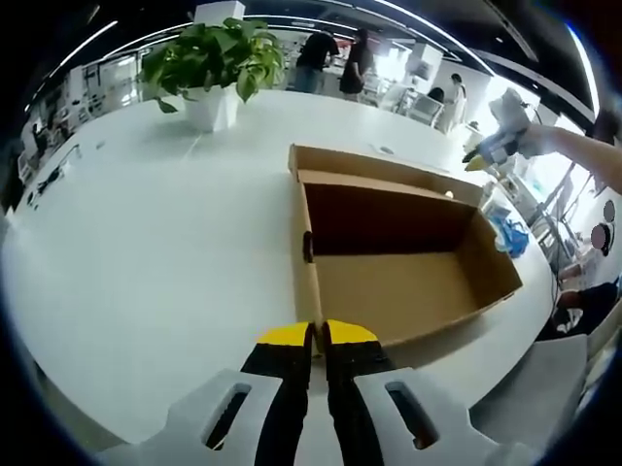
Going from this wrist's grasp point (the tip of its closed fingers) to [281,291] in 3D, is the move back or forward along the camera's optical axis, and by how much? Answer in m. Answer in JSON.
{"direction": "forward", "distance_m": 0.088}

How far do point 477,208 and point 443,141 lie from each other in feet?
2.762

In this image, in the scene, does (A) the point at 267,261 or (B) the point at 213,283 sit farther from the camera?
(A) the point at 267,261

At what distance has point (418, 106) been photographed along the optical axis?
7.495 feet

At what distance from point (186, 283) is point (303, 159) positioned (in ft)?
0.849

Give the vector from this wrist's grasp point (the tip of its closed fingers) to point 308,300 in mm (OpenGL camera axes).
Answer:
(-4, 7, 0)

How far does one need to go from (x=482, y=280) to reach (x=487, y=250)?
1.86 inches

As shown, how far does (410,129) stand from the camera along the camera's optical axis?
0.791 meters

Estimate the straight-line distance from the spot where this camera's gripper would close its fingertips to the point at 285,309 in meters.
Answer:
0.088

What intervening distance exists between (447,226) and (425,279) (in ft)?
0.304

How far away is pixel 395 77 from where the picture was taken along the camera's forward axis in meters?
3.339

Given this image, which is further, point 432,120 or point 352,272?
point 432,120

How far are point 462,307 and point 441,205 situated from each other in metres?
0.156

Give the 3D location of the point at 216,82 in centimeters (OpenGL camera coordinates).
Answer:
(-21.6, 31.5, -30.7)

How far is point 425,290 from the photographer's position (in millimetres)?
245

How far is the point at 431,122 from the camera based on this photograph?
2.449 metres

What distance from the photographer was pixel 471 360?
18.0 cm

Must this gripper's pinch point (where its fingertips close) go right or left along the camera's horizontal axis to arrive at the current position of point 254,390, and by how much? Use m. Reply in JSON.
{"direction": "left", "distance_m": 0.019}

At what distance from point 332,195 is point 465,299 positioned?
10.17 inches

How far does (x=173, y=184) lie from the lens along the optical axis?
11.09 inches

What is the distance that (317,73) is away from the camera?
208.8cm

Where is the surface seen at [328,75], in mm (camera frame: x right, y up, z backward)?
(149, 2229, -2307)

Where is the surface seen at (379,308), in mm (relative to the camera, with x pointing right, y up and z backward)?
(70, -89, -218)

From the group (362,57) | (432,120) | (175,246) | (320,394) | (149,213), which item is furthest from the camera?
(432,120)

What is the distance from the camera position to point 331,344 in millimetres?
82

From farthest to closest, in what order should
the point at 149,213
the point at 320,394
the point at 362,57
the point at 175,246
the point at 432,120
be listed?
the point at 432,120, the point at 362,57, the point at 149,213, the point at 175,246, the point at 320,394

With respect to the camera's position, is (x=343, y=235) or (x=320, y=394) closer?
(x=320, y=394)
